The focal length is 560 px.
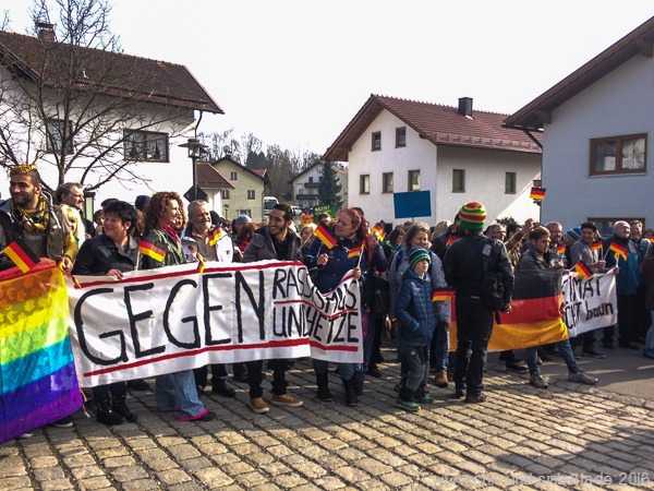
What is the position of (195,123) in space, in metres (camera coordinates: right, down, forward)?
(-6.16, -5.70, 26.33)

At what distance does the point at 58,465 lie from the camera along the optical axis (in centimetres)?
392

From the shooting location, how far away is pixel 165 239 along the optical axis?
500 cm

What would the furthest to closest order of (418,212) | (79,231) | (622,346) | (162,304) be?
(418,212), (622,346), (79,231), (162,304)

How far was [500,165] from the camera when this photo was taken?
117ft

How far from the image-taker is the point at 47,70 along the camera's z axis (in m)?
17.6

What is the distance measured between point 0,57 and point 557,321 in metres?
19.9

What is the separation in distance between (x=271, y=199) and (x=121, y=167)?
5717 cm

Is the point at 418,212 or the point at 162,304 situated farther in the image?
the point at 418,212

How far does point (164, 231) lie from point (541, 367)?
5.38 m

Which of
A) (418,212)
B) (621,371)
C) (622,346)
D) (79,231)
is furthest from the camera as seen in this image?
(418,212)

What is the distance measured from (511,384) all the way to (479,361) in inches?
44.7

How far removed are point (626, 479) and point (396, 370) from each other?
3.36m

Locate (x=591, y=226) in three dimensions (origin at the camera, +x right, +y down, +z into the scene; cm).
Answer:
(405, -29, 861)

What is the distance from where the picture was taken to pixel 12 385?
412 cm

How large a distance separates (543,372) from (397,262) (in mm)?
2725

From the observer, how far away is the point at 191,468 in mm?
3965

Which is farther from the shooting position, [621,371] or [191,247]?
[621,371]

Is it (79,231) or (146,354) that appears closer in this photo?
(146,354)

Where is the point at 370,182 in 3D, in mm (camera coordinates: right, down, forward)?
(2910, -4236, 37969)

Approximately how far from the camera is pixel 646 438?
5.00 m

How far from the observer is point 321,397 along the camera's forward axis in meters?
5.75

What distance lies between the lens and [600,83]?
18953 millimetres
